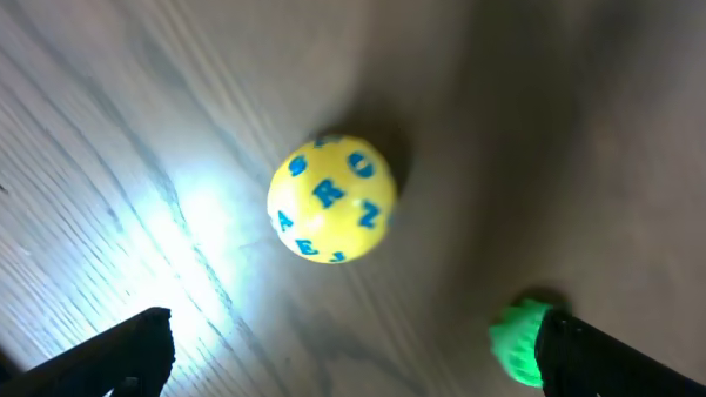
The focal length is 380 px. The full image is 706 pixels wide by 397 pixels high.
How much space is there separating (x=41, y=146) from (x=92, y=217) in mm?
49

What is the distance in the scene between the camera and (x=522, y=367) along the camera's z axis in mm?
240

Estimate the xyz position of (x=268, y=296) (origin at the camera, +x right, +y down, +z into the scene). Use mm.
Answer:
(-54, 63, 245)

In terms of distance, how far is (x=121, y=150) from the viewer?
219 mm

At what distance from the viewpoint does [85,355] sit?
68 mm

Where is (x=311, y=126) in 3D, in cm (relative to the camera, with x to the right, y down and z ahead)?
(-2.5, -4.3, 22.7)

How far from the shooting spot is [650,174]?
0.253 meters

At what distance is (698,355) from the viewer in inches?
11.18

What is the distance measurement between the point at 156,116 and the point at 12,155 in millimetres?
85

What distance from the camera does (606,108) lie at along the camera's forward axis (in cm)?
24.1

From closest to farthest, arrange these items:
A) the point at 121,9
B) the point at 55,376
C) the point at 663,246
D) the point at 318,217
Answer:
the point at 55,376 → the point at 318,217 → the point at 121,9 → the point at 663,246

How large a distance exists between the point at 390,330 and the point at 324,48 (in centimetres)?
18.4

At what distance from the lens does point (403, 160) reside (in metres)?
0.236

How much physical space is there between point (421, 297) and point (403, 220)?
0.180ft

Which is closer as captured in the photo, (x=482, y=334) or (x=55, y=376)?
(x=55, y=376)

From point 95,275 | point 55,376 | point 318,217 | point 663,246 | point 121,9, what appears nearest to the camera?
point 55,376

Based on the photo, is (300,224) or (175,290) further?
(175,290)

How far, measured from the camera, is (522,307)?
25.6cm

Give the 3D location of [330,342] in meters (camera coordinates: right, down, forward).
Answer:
(-0.015, 0.096, 0.255)

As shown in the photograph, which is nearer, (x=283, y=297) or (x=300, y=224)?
(x=300, y=224)

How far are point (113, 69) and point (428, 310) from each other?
0.242 metres

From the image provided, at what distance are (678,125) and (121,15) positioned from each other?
1.138 ft

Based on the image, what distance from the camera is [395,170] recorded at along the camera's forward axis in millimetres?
236
